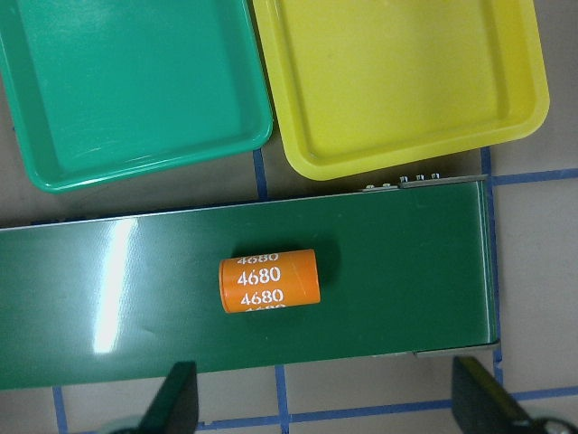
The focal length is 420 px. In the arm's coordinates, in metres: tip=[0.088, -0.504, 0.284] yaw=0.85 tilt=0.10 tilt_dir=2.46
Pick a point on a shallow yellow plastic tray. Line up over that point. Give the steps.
Shallow yellow plastic tray: pixel (384, 83)
Spot straight below the gripper: (307, 286)
Offset right in the image ≈ 0.087 m
Offset up in the image ≈ 0.191 m
Image right, in the arm's axes = (cos(yaw), sin(yaw)) = (cos(0.85), sin(0.85)) = (0.660, 0.751)
Image up, in the arm's axes = (-sin(yaw), cos(yaw)) = (-0.751, 0.660)
Move = offset right * image right + offset up * image up = 0.087 * (0.660, 0.751) + 0.191 * (-0.751, 0.660) = (-0.086, 0.191) m
New position = tip + move = (0.088, -0.504) + (-0.086, 0.191) = (0.002, -0.313) m
Length of the move = sqrt((-0.086)^2 + 0.191^2) = 0.209 m
Already lined up (within 0.02 m)? 0.209 >= 0.02, so no
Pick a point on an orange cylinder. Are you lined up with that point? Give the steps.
Orange cylinder: pixel (272, 280)
Spot straight below the gripper: (307, 286)
Offset right in the image ≈ -0.029 m
Offset up in the image ≈ 0.005 m
Image right, in the arm's axes = (cos(yaw), sin(yaw)) = (cos(0.85), sin(0.85)) = (0.660, 0.751)
Image up, in the arm's axes = (-sin(yaw), cos(yaw)) = (-0.751, 0.660)
Move = offset right * image right + offset up * image up = -0.029 * (0.660, 0.751) + 0.005 * (-0.751, 0.660) = (-0.023, -0.018) m
New position = tip + move = (0.088, -0.504) + (-0.023, -0.018) = (0.065, -0.522) m
Length of the move = sqrt((-0.023)^2 + (-0.018)^2) = 0.029 m
Lined up (within 0.02 m)? 0.029 >= 0.02, so no
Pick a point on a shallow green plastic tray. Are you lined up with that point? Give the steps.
Shallow green plastic tray: pixel (127, 88)
Spot straight below the gripper: (307, 286)
Offset right in the image ≈ -0.177 m
Offset up in the image ≈ 0.194 m
Image right, in the arm's axes = (cos(yaw), sin(yaw)) = (cos(0.85), sin(0.85)) = (0.660, 0.751)
Image up, in the arm's axes = (-sin(yaw), cos(yaw)) = (-0.751, 0.660)
Move = offset right * image right + offset up * image up = -0.177 * (0.660, 0.751) + 0.194 * (-0.751, 0.660) = (-0.263, -0.005) m
New position = tip + move = (0.088, -0.504) + (-0.263, -0.005) = (-0.175, -0.509) m
Length of the move = sqrt((-0.263)^2 + (-0.005)^2) = 0.263 m
Lined up (within 0.02 m)? 0.263 >= 0.02, so no
